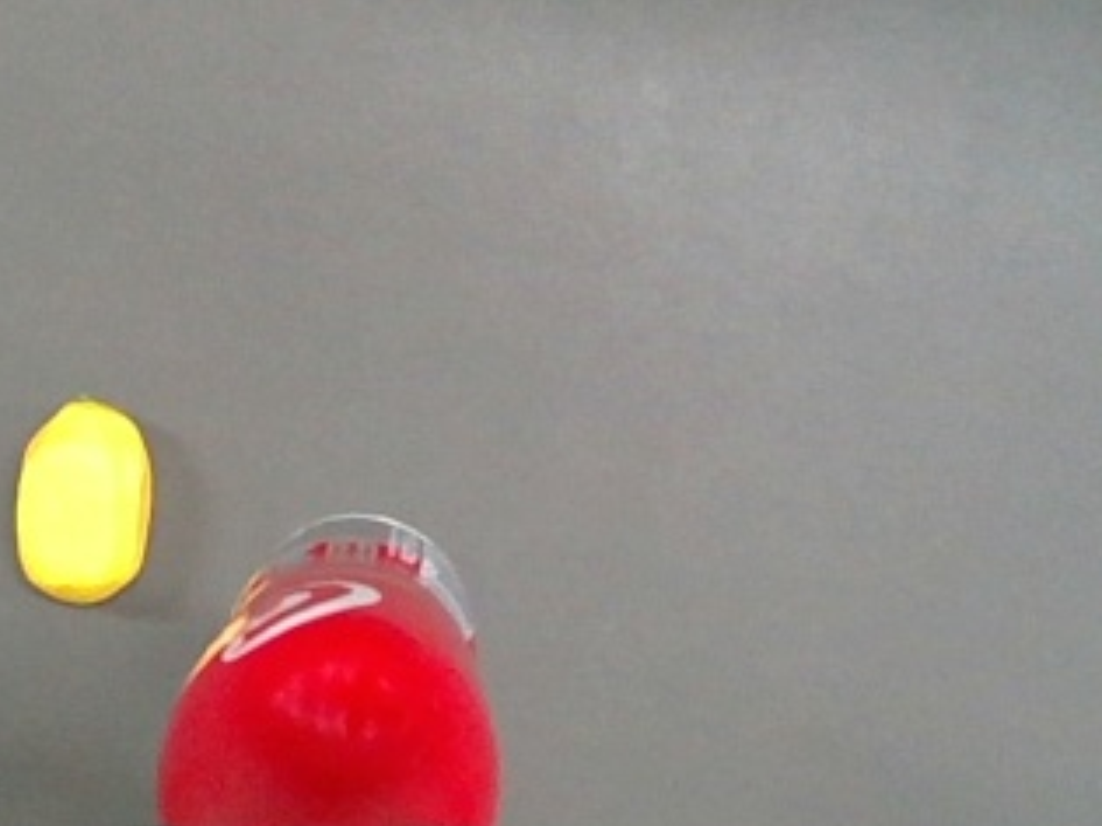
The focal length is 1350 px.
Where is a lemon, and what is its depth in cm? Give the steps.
Position in the image: (82, 502)
Edge pixels: (85, 400), (85, 607)
Apparent size = 607 - 400 = 207 px
Actual size ~ 8.2 cm
Depth = focal length * actual size / apparent size = 1350 * 8.2 / 207 = 53.5 cm
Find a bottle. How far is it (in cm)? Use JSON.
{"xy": [320, 733], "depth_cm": 16.9}
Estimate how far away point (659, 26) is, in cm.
54.8
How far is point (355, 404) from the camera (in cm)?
55.9
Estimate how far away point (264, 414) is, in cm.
56.0
